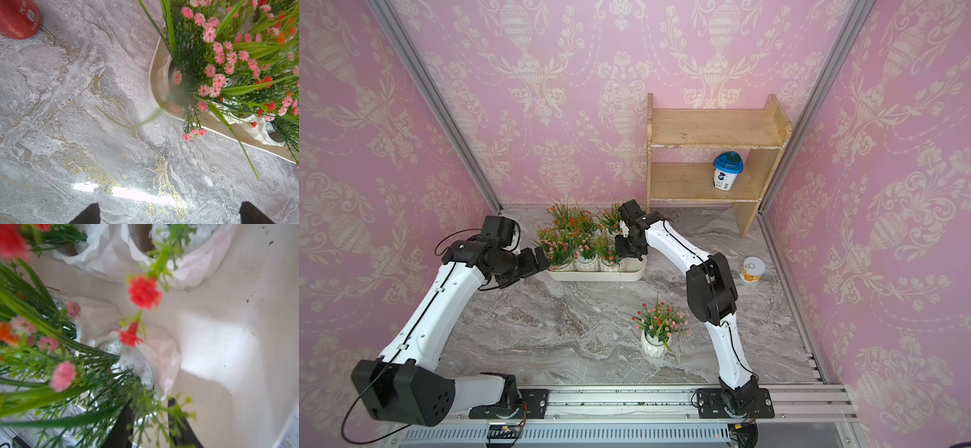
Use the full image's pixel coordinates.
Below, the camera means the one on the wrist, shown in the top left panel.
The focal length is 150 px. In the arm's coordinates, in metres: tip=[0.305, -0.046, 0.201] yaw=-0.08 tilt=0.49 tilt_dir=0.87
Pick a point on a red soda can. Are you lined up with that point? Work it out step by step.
Red soda can: at (7, 18)
Where the gripper would land: (141, 148)
Gap right in the picture ≈ -0.156 m
Gap up in the picture ≈ 0.164 m
Picture right, in the arm's axes = (cos(yaw), sin(yaw)) = (cos(-0.08), sin(-0.08)) = (0.997, -0.080)
Picture up, in the arm's axes = (-sin(yaw), cos(yaw)) = (0.080, 0.997)
Move = gap right × picture right + gap up × picture up = -0.156 × (0.997, -0.080) + 0.164 × (0.080, 0.997) = (-0.142, 0.176) m
Goal = tip + move = (0.305, -0.046) + (-0.142, 0.176) = (0.163, 0.130) m
Distance to move = √((-0.142)² + 0.176²) = 0.226 m
Lined up (within 0.02 m)? 0.226 ≥ 0.02, so no
